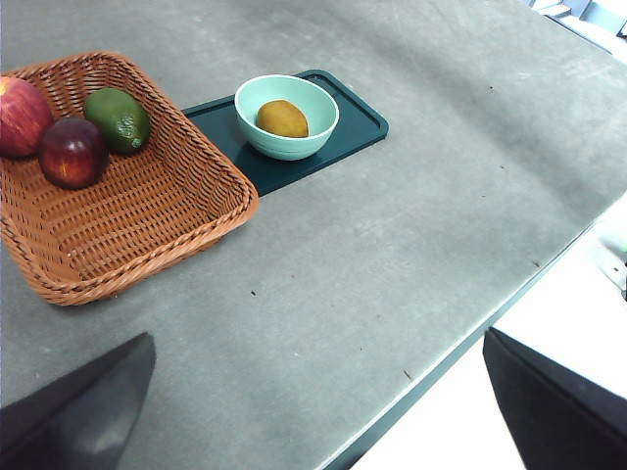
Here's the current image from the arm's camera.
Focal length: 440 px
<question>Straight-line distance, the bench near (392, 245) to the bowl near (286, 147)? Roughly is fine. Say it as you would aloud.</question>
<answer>sixteen centimetres</answer>
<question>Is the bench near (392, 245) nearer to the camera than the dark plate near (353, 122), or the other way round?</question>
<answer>the bench</answer>
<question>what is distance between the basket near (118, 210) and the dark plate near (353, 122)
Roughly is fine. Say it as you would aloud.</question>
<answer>thirty-three centimetres</answer>
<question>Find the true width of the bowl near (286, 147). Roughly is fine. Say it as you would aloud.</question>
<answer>twelve centimetres</answer>
